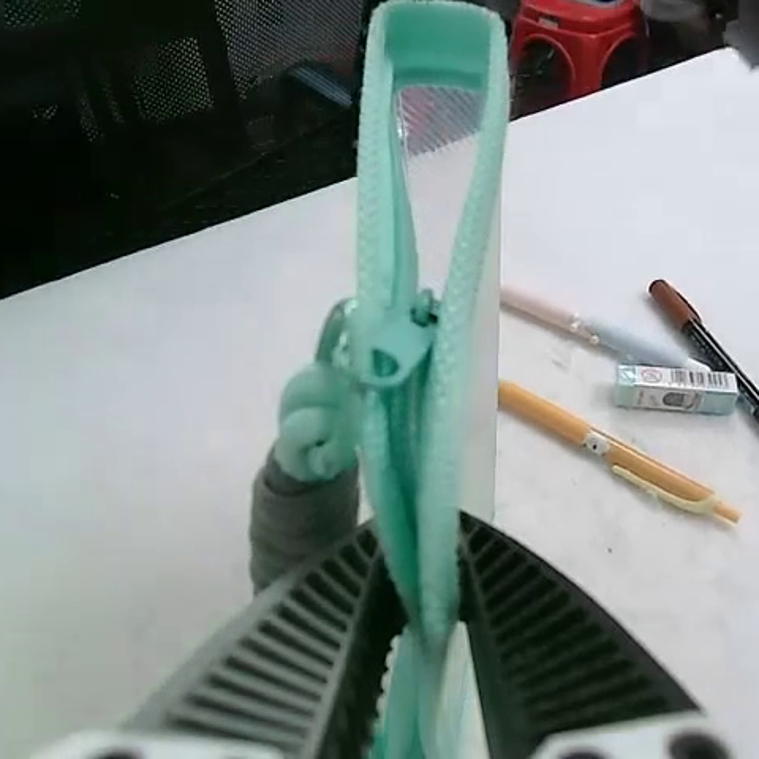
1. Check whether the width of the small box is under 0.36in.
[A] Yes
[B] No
B
